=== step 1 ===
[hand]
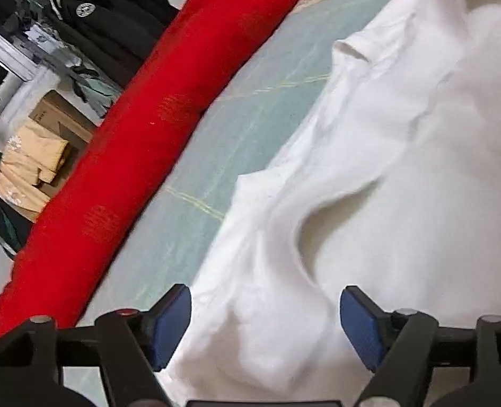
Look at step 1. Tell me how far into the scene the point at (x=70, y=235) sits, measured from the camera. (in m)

around 0.587m

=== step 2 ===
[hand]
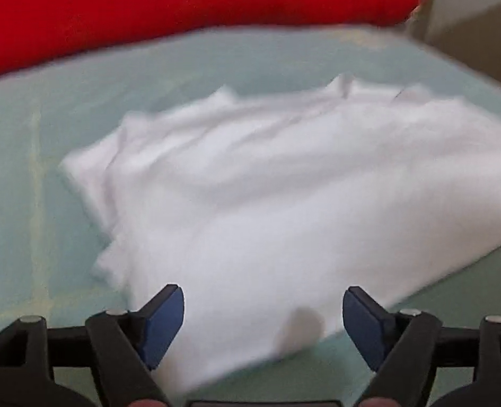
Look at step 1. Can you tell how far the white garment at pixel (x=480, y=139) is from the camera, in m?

around 0.169m

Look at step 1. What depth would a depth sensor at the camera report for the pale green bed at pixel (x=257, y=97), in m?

around 0.489m

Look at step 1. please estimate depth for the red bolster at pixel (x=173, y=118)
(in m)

around 0.627m

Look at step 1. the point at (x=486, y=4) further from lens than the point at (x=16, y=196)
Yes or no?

no

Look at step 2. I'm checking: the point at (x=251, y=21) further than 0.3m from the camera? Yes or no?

yes

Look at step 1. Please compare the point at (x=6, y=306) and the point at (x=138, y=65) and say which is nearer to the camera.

the point at (x=6, y=306)

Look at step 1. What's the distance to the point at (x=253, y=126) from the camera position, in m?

around 0.446m

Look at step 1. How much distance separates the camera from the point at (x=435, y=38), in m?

around 0.244m

